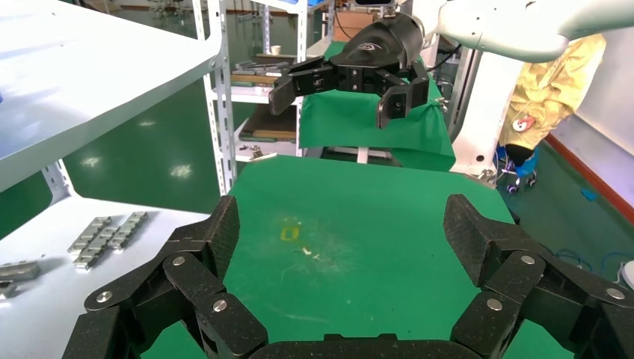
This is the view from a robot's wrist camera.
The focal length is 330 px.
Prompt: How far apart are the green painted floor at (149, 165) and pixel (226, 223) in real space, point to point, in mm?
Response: My estimate is 2342 millimetres.

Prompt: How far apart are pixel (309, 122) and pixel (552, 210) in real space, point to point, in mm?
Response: My estimate is 1851 millimetres.

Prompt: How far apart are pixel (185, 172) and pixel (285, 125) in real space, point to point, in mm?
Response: My estimate is 804 millimetres.

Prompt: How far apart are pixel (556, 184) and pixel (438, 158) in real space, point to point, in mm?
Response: My estimate is 1684 millimetres.

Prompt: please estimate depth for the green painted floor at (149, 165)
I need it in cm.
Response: It's roughly 219.9 centimetres from the lens.

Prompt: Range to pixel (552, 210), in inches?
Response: Close to 85.8 inches.

